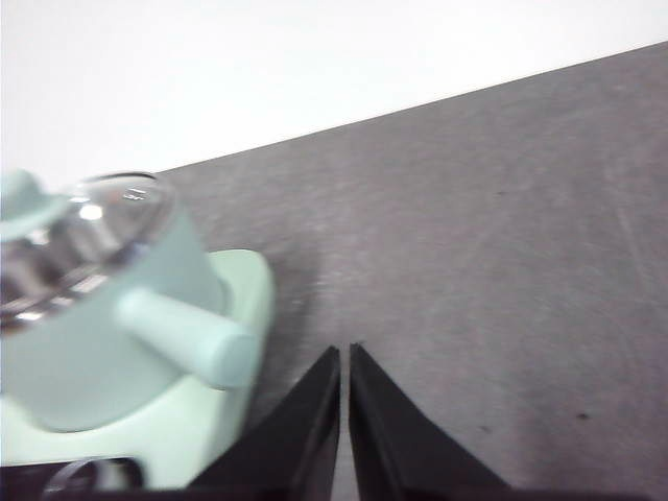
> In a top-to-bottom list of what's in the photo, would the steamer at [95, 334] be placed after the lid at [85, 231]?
Yes
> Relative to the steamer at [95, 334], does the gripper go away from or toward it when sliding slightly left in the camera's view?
Toward
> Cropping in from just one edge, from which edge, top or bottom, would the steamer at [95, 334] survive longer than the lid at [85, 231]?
Top
